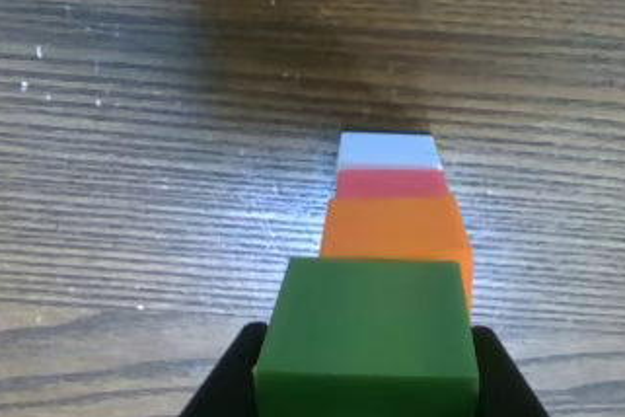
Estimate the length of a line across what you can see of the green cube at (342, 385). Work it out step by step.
Real size ≈ 2.8 cm
Edges: (256, 385), (477, 385)
Size in the image = 477 - 256 = 221 px
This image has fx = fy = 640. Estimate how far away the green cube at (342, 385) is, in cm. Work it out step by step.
Distance from the camera = focal length * real size / size in the image = 640 * 2.8 / 221 = 8.1 cm
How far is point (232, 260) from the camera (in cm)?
19.2
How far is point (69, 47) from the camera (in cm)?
17.2
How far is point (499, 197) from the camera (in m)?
0.185
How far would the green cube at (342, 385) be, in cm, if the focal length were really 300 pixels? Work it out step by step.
Distance from the camera = focal length * real size / size in the image = 300 * 2.8 / 221 = 3.8 cm
